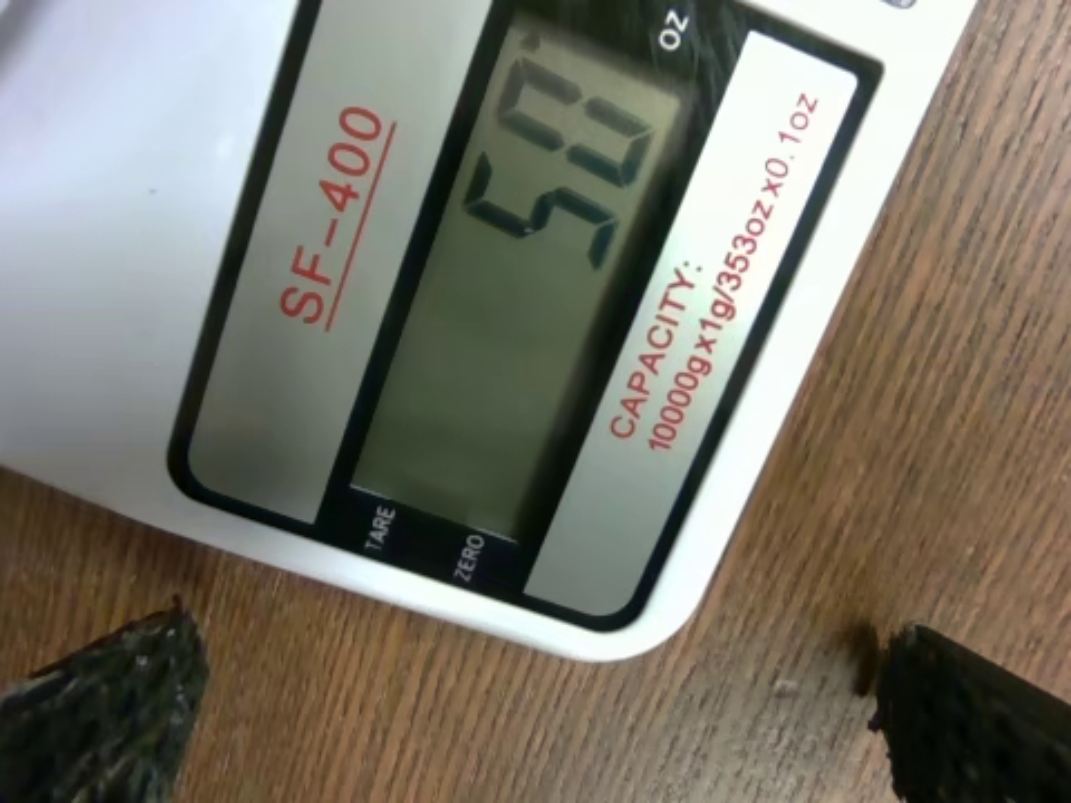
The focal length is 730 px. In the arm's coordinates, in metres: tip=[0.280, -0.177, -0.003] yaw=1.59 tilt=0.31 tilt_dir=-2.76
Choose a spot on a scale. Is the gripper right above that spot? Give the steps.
Scale: pixel (358, 277)
Spot straight below the gripper: (553, 633)
Error right in the image ≈ -0.018 m
Error up in the image ≈ 0.049 m
Image right, in the arm's axes = (cos(yaw), sin(yaw)) = (cos(1.59), sin(1.59)) = (-0.019, 1.000)
Image up, in the arm's axes = (-sin(yaw), cos(yaw)) = (-1.000, -0.019)
Move = error right × image right + error up × image up = -0.018 × (-0.019, 1.000) + 0.049 × (-1.000, -0.019) = (-0.049, -0.019) m
New position = tip + move = (0.280, -0.177) + (-0.049, -0.019) = (0.231, -0.196) m
Length of the move = √((-0.049)² + (-0.019)²) = 0.053 m
Lined up (within 0.02 m)? 0.053 ≥ 0.02, so no
